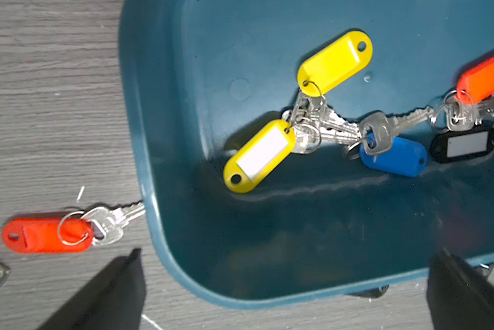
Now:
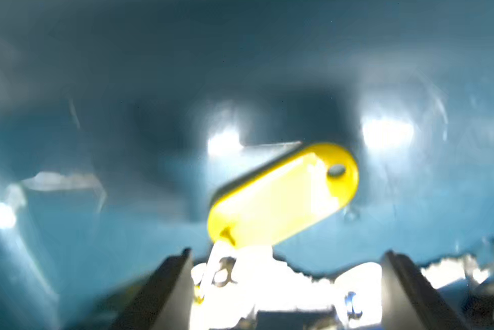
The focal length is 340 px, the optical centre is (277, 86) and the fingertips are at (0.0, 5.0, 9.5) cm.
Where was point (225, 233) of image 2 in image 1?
[305, 83]
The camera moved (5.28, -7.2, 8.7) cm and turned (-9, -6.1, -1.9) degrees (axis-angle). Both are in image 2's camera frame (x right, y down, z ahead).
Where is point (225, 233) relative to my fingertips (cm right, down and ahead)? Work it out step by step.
In image 1: (305, 83)
Lens distortion: small
With the camera's turn undone = (305, 83) rotated by (9, 6.1, 1.9) degrees = (344, 30)
Disparity in y = 30 - 233 = -203 px
Pixels from centre = 30 - 86 = -56 px
Depth = (focal length * move down - pixels from centre * move ahead) / disparity = (340 * (-7.2) - (-56) * 8.7) / (-203) = (-2448 - (-487.2)) / (-203) = -1960.8 / (-203) = 9.7 cm
Right of the camera ~ -1.5 cm
Down from the camera ~ 3.9 cm
Offset = (right, down, depth) - fingertips = (-1.5, 3.9, 9.7) - (0.0, 5.0, 9.5) = (-1.5, -1.1, 0.2) cm
If I closed now, would that point be between the fingertips? maybe
